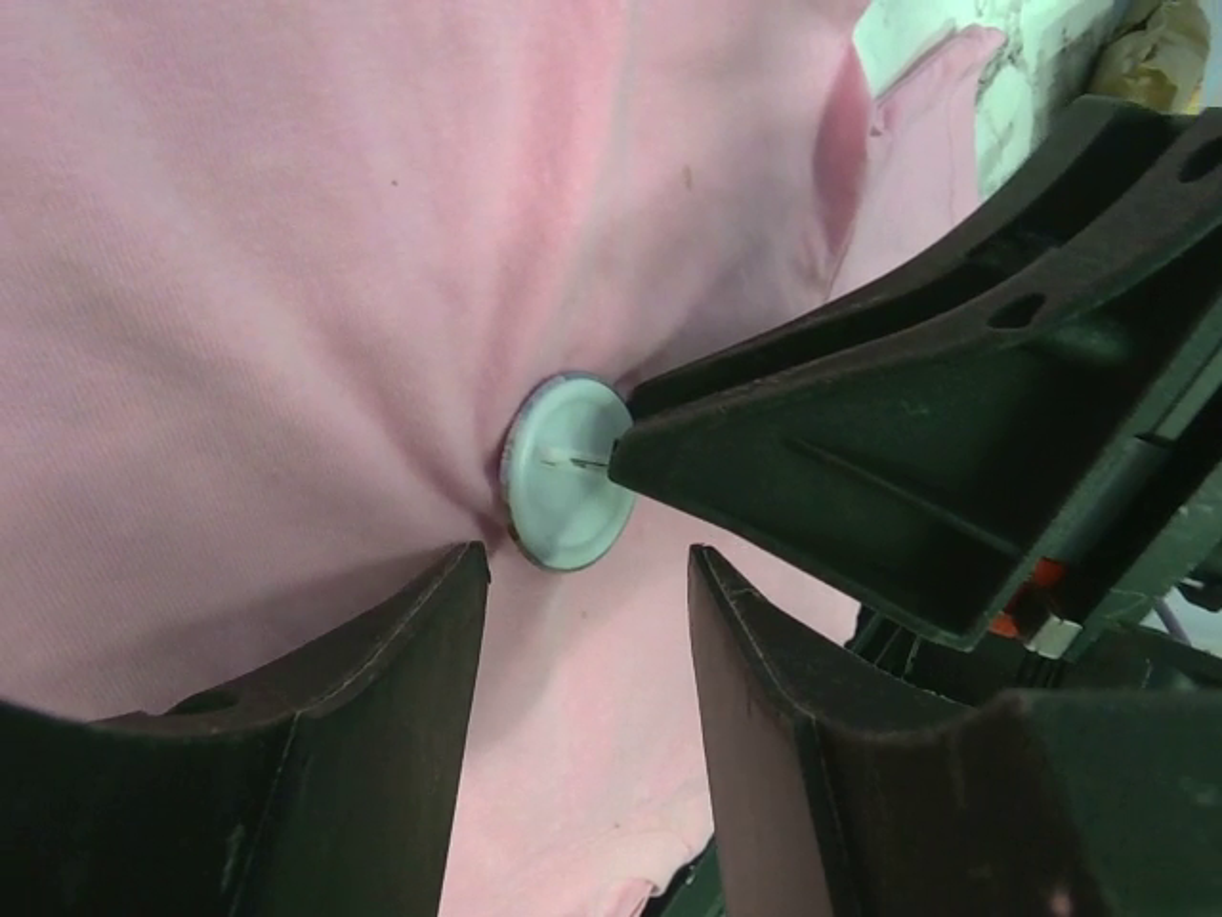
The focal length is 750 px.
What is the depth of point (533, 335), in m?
0.148
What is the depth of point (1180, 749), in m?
0.032
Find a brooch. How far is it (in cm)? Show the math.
Position in the image: (568, 472)
Edge pixels: (562, 376), (572, 570)
Span in pixels = √((572 - 562)² + (570 - 376)²) = 194 px
True span ≈ 4.3 cm
Distance from the camera = focal length · true span / span in pixels = 750 · 4.3 / 194 = 16.6 cm
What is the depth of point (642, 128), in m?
0.156
